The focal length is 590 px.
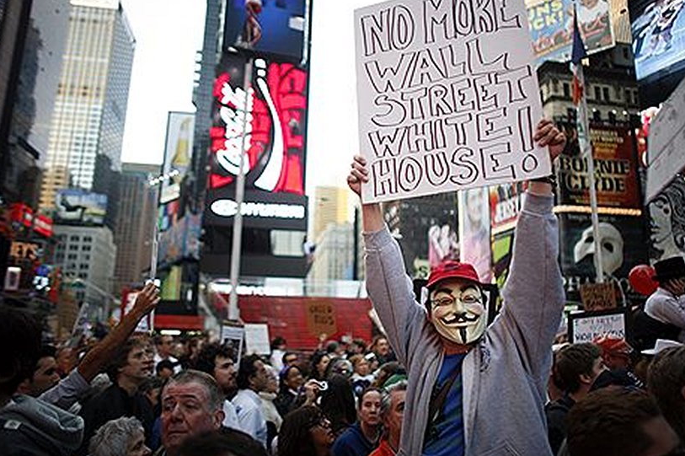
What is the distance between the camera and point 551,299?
2.60 metres

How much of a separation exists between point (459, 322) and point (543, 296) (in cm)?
39

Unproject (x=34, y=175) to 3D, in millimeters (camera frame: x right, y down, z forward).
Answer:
(-34641, -5893, 66845)

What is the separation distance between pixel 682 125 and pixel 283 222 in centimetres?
2630

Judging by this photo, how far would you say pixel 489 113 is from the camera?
312 cm

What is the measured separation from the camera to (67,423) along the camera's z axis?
2.64 m

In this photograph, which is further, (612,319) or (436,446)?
(612,319)

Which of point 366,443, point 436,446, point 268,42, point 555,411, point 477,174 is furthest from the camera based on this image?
point 268,42

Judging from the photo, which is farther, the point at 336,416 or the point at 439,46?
the point at 336,416

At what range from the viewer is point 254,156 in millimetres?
30094

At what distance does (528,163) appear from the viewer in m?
2.88

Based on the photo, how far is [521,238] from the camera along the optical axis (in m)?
2.66

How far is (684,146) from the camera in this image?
340 centimetres

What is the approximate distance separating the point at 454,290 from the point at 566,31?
138 feet

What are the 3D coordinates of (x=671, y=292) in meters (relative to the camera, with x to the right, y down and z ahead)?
(2.90, 0.56, 5.18)

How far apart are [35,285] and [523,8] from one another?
65259 millimetres

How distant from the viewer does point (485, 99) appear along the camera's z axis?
3.15m

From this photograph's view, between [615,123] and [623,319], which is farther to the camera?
[615,123]

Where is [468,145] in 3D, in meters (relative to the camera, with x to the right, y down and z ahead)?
(0.67, -0.44, 3.14)

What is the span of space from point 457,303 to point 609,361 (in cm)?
337

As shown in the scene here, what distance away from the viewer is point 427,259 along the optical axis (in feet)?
193

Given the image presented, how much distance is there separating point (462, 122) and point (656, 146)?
5.26 ft

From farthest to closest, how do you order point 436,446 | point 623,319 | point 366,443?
point 623,319 → point 366,443 → point 436,446
